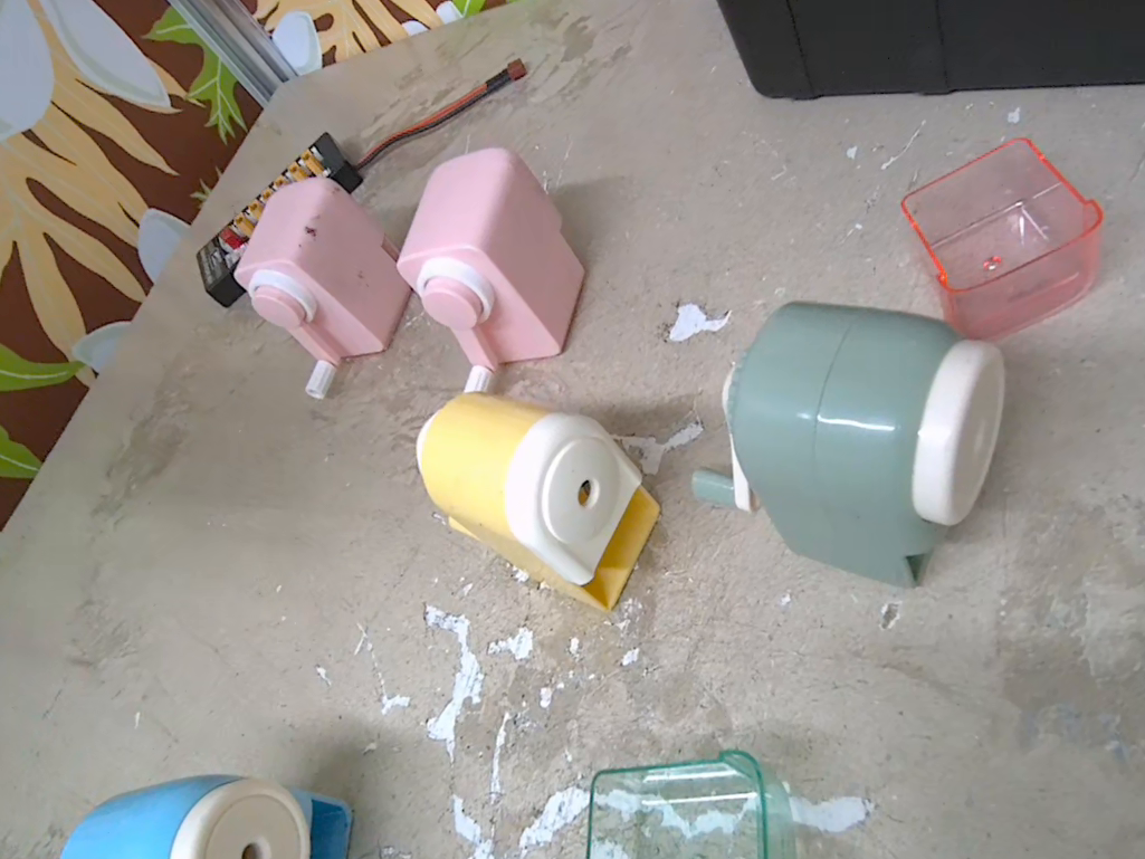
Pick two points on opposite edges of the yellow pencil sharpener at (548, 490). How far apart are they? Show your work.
Actual span ≈ 9.9 cm
Endpoints: (423, 428), (647, 540)
Span in the image = √((647 − 423)² + (540 − 428)²) = 250 px
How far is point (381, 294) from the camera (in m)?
0.457
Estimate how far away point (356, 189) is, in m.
0.583
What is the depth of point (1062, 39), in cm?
30.8
